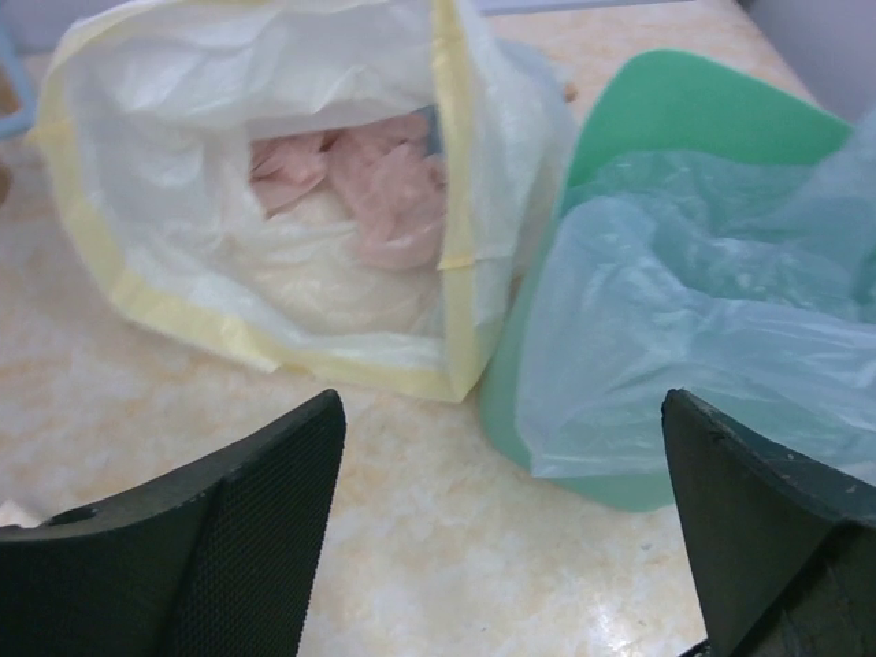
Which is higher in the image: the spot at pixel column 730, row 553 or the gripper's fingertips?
the gripper's fingertips
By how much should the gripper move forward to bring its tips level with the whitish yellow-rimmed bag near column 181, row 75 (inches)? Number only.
10.5
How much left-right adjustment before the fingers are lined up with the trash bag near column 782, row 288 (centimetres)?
right by 11.6
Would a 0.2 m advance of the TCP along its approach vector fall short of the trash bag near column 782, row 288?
no
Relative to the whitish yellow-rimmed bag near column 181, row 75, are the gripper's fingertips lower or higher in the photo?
lower
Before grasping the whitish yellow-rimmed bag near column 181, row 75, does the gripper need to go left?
yes
